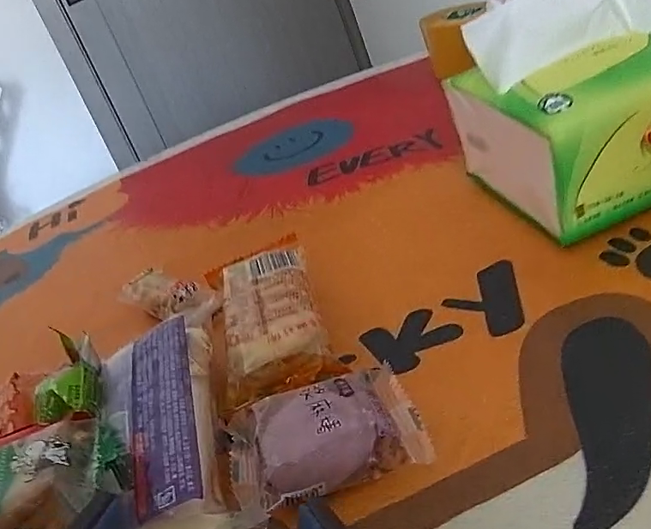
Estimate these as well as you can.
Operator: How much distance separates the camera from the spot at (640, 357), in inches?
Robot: 8.3 inches
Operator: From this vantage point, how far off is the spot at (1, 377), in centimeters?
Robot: 32.8 centimeters
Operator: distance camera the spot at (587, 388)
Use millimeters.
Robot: 207 millimeters
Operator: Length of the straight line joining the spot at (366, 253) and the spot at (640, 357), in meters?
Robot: 0.150 meters
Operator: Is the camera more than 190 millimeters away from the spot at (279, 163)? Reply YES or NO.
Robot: YES
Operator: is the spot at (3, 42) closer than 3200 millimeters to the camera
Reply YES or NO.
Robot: YES
